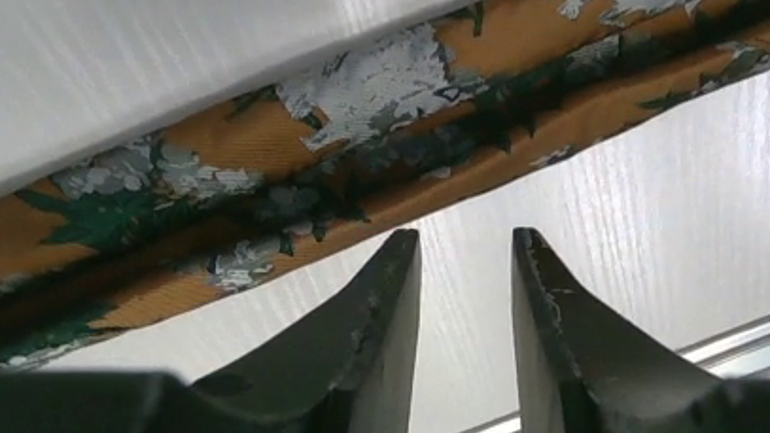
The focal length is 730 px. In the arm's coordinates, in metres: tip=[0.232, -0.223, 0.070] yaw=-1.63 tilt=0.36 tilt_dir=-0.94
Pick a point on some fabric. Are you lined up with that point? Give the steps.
Fabric: at (417, 121)
Where the gripper would land: (403, 103)
Offset right in the picture ≈ 0.003 m
Offset up in the picture ≈ -0.007 m
Picture right, in the arm's axes = (cos(yaw), sin(yaw)) = (cos(-1.63), sin(-1.63)) = (-0.059, -0.998)
Picture up, in the arm's axes = (-sin(yaw), cos(yaw)) = (0.998, -0.059)
Move = offset right · picture right + offset up · picture up = 0.003 · (-0.059, -0.998) + (-0.007) · (0.998, -0.059) = (-0.007, -0.003) m
Goal = tip + move = (0.232, -0.223) + (-0.007, -0.003) = (0.225, -0.226) m
Distance to move = √((-0.007)² + (-0.003)²) = 0.008 m
Lined up (within 0.02 m)? 0.008 < 0.02, so yes
